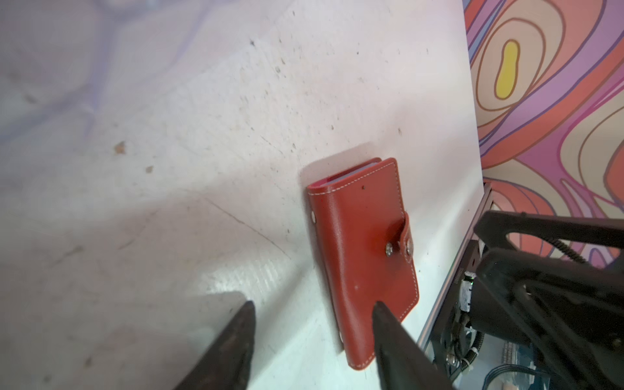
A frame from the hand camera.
So how far away from us is the spot at (x=335, y=13) in this picture (centimetres)?
Answer: 14.2
Tell me the distance between the camera and the card holder at (x=361, y=253). Use centimetres.
Answer: 12.4
what is distance of the spot at (x=423, y=333) to the camera
Use centimetres.
Answer: 22.6
In this picture, how far from the camera is the spot at (x=438, y=71) (centimetres)?
Answer: 27.5
Check which of the spot at (x=176, y=167) and the spot at (x=546, y=26) is farther from the camera.
Answer: spot at (x=546, y=26)
camera distance: the spot at (x=569, y=22) less than the spot at (x=207, y=194)? (Y/N)
Answer: N
